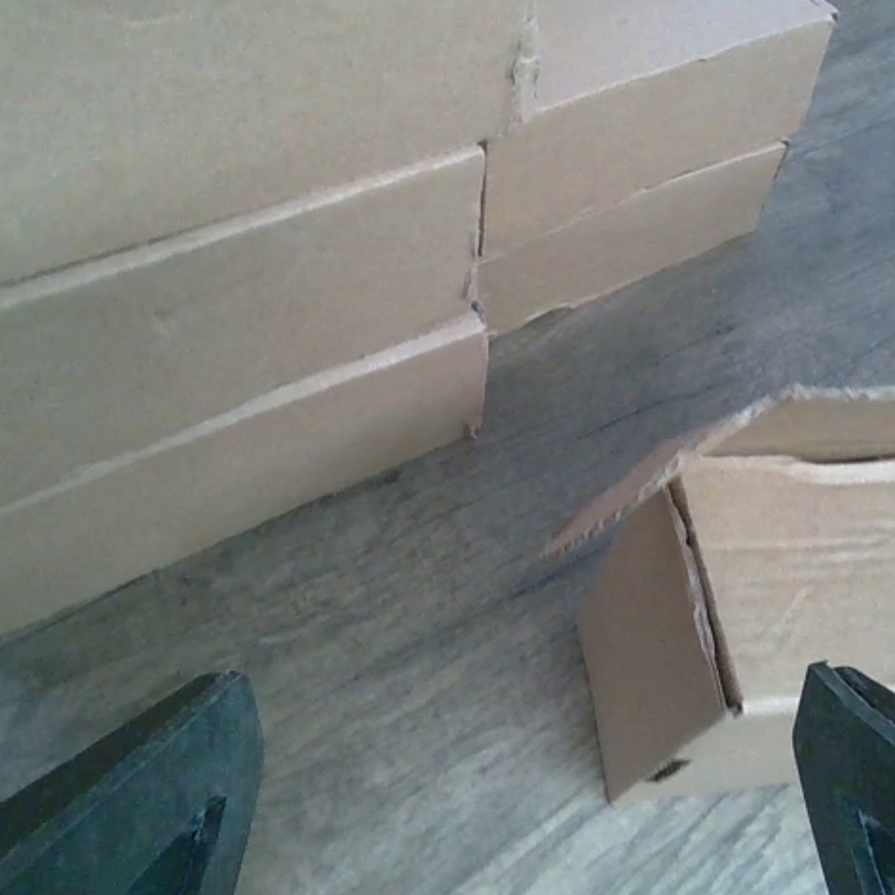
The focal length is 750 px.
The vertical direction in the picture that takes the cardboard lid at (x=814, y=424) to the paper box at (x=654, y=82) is up.
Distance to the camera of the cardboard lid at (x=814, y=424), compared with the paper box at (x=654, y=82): closer.
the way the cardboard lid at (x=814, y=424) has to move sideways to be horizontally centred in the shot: left.
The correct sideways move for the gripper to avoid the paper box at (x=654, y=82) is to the left.
